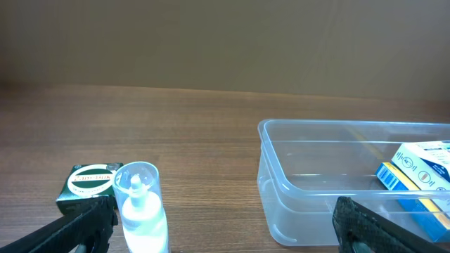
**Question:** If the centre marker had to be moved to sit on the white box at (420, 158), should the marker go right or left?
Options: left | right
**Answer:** right

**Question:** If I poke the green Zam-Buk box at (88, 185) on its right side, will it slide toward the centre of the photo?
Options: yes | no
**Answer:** no

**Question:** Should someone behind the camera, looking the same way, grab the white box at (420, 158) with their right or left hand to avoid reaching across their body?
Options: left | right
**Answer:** right

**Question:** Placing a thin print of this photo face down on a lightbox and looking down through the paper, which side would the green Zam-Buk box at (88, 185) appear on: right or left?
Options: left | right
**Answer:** right

